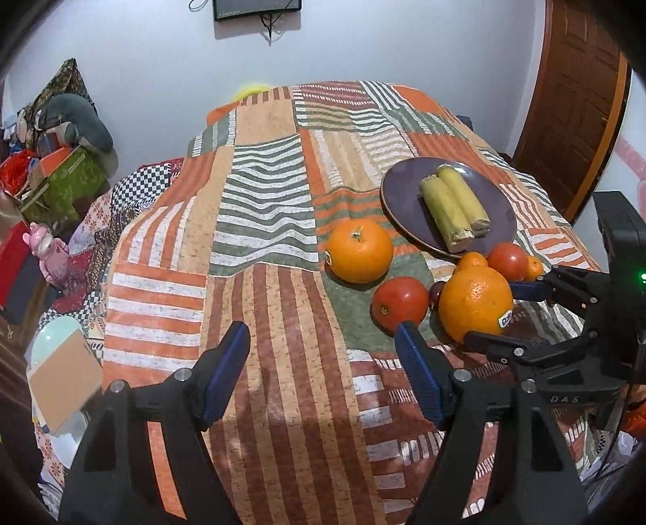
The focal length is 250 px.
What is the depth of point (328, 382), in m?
0.157
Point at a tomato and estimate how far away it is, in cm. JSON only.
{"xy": [400, 304], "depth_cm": 18.0}
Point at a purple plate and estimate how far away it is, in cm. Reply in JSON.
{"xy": [404, 214], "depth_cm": 27.4}
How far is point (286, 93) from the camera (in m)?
0.462
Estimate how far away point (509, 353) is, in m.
0.121
